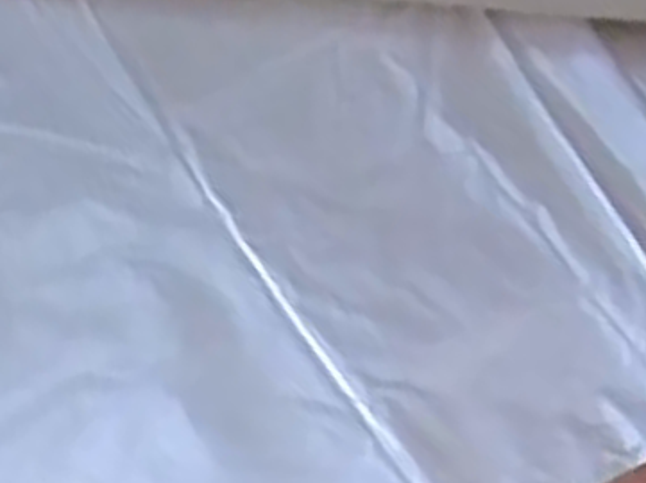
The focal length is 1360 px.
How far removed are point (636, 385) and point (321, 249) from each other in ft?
0.350

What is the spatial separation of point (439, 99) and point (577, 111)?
0.047 meters

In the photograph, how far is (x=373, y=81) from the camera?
0.470 meters

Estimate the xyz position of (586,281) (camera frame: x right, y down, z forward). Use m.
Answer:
(0.082, 0.013, 0.420)

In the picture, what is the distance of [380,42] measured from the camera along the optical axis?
1.572 feet

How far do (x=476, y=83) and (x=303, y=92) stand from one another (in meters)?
0.060

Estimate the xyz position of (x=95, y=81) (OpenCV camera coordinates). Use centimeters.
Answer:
(-7.7, -5.5, 47.7)

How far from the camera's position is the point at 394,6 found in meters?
0.482

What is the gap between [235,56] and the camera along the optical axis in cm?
47.9

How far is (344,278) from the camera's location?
0.426m

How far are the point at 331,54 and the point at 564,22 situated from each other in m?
0.085

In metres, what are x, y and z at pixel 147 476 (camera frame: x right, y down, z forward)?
(-0.048, 0.066, 0.392)

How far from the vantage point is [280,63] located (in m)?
0.477

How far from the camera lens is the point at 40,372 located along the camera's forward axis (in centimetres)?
41.5

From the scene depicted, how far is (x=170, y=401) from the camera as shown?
406 mm

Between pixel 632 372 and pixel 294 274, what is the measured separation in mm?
108

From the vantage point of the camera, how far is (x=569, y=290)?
0.419m
